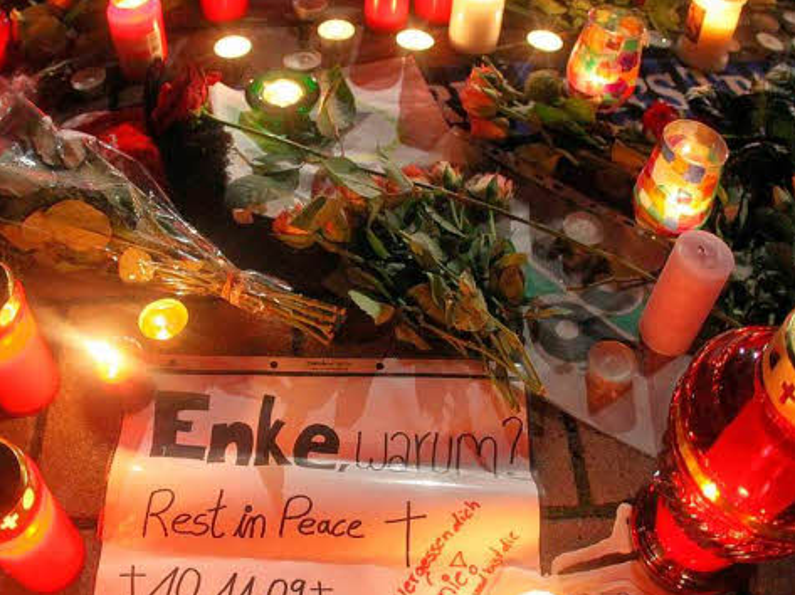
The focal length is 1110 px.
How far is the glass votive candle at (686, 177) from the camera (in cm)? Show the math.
Opposite edges: (708, 126), (655, 232)
True span ≈ 9.5 cm
Span in the image = √((708 - 655)² + (232 - 126)²) = 119 px
Depth = focal length · true span / span in the image = 1110 · 9.5 / 119 = 88.6 cm
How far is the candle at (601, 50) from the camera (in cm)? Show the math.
Opposite edges: (619, 9), (595, 103)
True span ≈ 8.9 cm
Span in the image = √((619 - 595)² + (103 - 9)²) = 97 px
Depth = focal length · true span / span in the image = 1110 · 8.9 / 97 = 101.8 cm
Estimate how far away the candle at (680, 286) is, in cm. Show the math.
Opposite edges: (714, 234), (653, 356)
True span ≈ 10.1 cm
Span in the image = √((714 - 653)² + (356 - 234)²) = 136 px
Depth = focal length · true span / span in the image = 1110 · 10.1 / 136 = 82.4 cm
